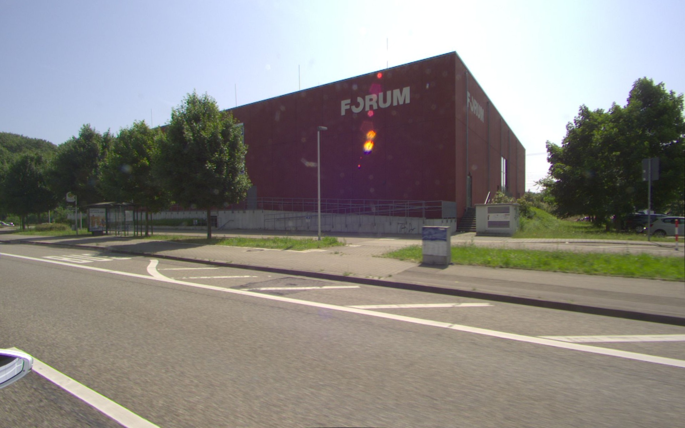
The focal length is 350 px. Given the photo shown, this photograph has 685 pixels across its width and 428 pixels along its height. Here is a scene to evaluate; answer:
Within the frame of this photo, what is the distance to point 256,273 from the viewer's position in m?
10.6

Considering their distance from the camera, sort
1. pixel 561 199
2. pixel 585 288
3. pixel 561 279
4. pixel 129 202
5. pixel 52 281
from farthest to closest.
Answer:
pixel 129 202, pixel 561 199, pixel 52 281, pixel 561 279, pixel 585 288

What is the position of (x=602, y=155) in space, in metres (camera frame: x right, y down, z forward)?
(16.12, -3.88, 21.75)

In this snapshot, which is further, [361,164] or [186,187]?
[361,164]

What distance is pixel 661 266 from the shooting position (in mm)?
8426

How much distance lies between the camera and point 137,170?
77.2 ft

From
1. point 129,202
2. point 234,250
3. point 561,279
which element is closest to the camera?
point 561,279

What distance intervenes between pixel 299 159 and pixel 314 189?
3.23 meters

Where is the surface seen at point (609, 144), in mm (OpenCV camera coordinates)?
(15993, -4351, 21009)

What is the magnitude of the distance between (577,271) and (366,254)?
21.3 ft

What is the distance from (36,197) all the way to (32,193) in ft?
3.64

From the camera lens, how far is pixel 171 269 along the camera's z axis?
1146cm

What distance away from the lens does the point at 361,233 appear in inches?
942

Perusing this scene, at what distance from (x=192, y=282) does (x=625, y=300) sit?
9289 mm

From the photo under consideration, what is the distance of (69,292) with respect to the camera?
7526 mm

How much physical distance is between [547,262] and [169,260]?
1310 centimetres

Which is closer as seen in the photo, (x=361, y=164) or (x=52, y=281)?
(x=52, y=281)

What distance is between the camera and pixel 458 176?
24913 millimetres

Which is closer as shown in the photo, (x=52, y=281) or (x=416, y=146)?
(x=52, y=281)

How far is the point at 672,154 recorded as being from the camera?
2011cm

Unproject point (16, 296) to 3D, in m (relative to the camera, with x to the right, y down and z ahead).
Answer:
(-6.62, 1.49, 7.11)

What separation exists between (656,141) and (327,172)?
21809 mm

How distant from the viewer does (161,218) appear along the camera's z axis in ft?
136
